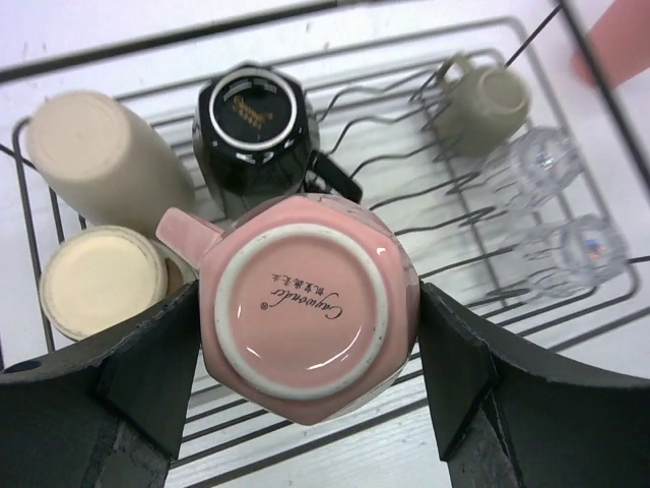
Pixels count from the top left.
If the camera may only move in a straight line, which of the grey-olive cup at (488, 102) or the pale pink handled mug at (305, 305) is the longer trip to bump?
The grey-olive cup

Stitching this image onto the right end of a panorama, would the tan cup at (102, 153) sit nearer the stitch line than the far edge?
Yes

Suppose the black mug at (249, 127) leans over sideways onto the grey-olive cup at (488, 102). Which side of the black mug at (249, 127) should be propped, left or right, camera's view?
Right

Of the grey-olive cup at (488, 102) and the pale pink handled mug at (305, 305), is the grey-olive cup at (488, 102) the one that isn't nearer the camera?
Yes

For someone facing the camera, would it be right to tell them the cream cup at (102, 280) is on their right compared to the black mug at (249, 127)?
Yes

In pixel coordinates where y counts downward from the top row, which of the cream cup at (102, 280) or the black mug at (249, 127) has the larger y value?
The cream cup

